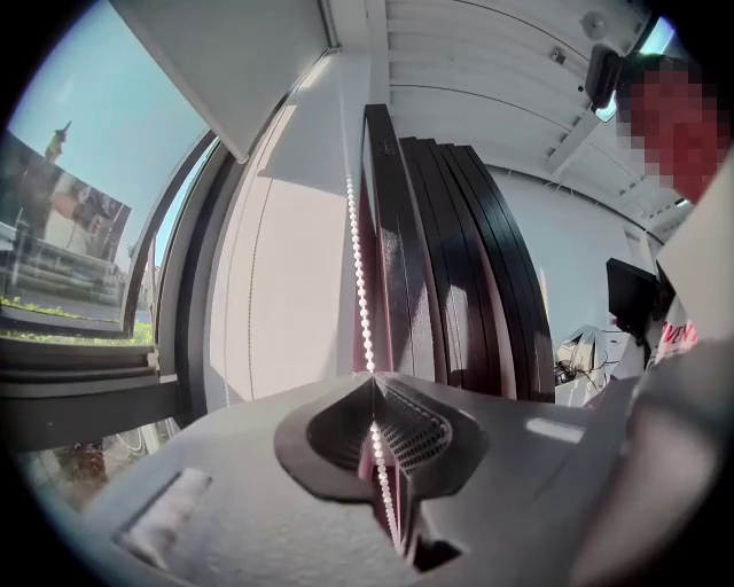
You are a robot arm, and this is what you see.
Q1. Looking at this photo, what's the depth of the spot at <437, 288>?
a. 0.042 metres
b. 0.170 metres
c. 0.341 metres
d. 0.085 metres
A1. c

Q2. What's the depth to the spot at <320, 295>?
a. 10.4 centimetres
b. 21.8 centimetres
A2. b

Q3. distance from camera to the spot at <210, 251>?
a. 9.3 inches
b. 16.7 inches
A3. a

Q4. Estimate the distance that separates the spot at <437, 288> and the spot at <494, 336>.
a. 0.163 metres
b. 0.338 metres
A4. a

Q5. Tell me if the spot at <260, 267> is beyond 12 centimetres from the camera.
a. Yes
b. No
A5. a

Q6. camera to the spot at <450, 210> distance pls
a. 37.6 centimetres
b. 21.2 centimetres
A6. a

